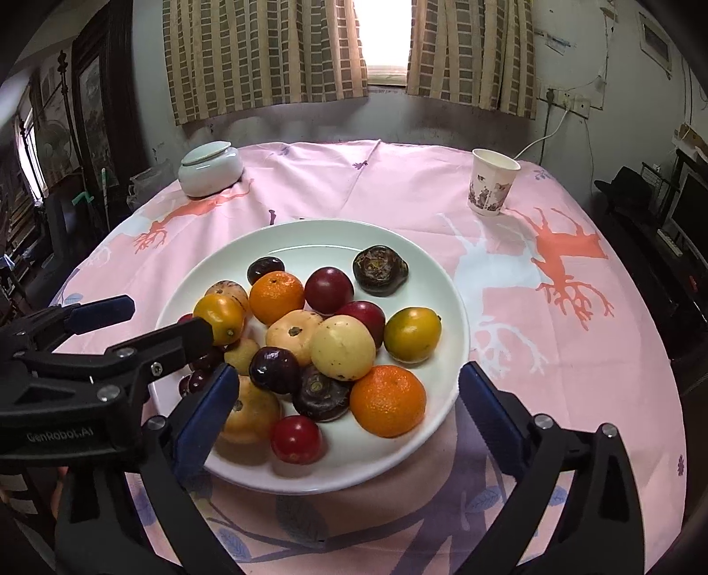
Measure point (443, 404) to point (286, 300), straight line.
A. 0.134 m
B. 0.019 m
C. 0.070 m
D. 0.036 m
A. 0.134 m
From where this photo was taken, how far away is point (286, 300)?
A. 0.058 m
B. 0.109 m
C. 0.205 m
C. 0.205 m
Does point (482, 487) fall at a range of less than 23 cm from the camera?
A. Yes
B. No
A. Yes
